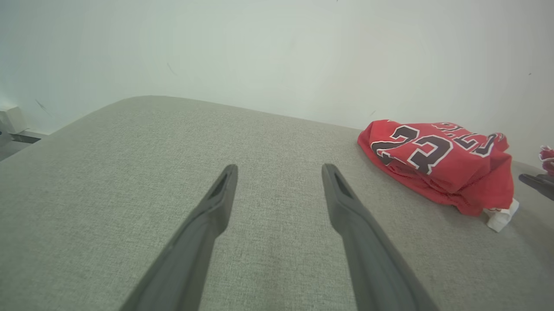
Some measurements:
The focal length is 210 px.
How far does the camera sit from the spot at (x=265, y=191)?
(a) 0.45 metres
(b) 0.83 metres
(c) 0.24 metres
c
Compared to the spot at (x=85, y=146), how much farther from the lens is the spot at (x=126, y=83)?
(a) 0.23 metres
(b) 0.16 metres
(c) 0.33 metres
c
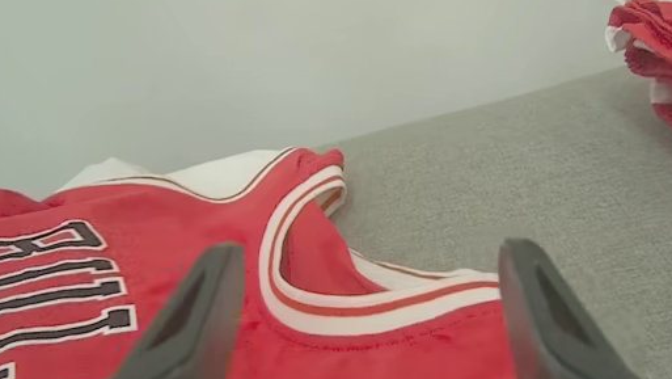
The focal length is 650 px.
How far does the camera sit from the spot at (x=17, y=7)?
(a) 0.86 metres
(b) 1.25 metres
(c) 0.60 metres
c
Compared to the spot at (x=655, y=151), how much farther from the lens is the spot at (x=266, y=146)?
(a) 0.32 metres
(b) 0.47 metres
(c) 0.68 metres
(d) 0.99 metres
a
